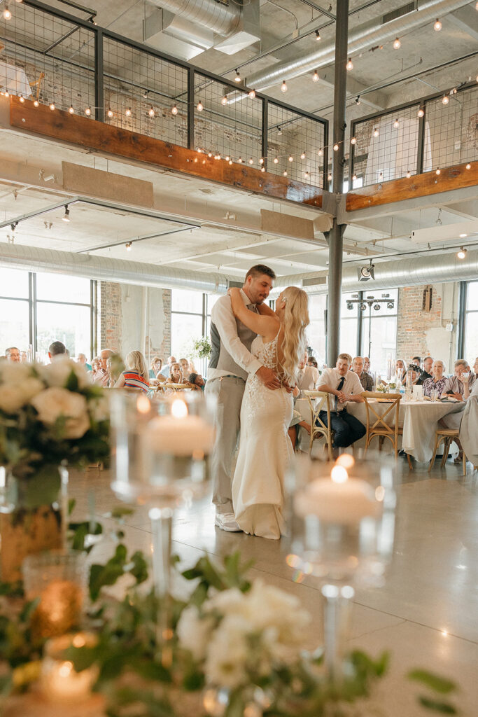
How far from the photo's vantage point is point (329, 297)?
855 centimetres

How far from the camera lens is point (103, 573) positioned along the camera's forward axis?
1.08 m

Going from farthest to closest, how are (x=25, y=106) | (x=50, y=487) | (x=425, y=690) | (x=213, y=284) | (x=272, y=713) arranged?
(x=213, y=284) → (x=25, y=106) → (x=425, y=690) → (x=50, y=487) → (x=272, y=713)

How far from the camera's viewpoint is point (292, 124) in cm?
1206

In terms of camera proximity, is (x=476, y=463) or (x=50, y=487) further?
(x=476, y=463)

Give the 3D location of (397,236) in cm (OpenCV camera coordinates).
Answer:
(264, -203, 988)

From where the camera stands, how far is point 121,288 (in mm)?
15438

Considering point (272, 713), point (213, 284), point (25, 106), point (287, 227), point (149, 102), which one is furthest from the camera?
point (213, 284)

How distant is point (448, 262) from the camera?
11094mm

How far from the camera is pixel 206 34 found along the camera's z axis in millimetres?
7953

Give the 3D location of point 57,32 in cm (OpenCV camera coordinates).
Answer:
(-275, -492, 898)

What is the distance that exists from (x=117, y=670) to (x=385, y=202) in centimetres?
792

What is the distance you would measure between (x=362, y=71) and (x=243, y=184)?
4281 millimetres

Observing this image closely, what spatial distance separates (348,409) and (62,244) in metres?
7.57

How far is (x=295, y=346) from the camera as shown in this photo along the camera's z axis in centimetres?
374

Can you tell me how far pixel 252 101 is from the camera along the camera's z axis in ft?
35.6

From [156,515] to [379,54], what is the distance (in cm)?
1037

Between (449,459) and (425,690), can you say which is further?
(449,459)

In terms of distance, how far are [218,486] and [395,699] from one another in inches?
85.6

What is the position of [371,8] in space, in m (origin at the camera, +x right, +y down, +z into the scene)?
(1.92, -5.05, 8.59)

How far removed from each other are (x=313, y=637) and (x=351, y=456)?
163 cm

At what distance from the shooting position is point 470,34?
862cm

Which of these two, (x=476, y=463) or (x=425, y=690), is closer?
(x=425, y=690)
